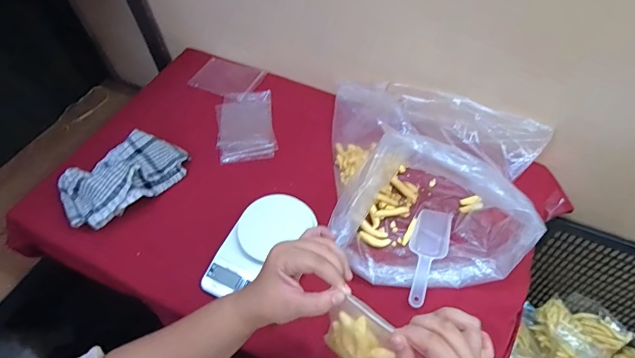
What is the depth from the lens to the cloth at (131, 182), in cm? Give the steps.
Edge pixels: (67, 220), (185, 150)
Actual size parallel to the image plane ≈ 23.1 cm
Size in pixels = √((185 − 67)² + (220 − 150)²) = 137 px
Focal length ≈ 380 px
Depth = focal length × actual size ÷ size in pixels = 380 × 23.1 ÷ 137 = 64.1 cm
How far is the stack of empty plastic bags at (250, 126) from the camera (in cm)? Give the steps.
Edge pixels: (240, 93), (249, 160)
Actual size parallel to the image plane ≈ 13.3 cm
Size in pixels = √((249 − 240)² + (160 − 93)²) = 68 px
Depth = focal length × actual size ÷ size in pixels = 380 × 13.3 ÷ 68 = 74.3 cm
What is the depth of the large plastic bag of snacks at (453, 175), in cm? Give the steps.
Edge pixels: (332, 135), (551, 135)
Actual size parallel to the image plane ≈ 34.2 cm
Size in pixels = 551 − 332 = 219 px
Depth = focal length × actual size ÷ size in pixels = 380 × 34.2 ÷ 219 = 59.3 cm
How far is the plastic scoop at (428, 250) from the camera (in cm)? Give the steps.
Edge pixels: (435, 210), (417, 308)
Actual size parallel to the image plane ≈ 14.8 cm
Size in pixels = √((435 − 417)² + (308 − 210)²) = 100 px
Depth = focal length × actual size ÷ size in pixels = 380 × 14.8 ÷ 100 = 56.2 cm
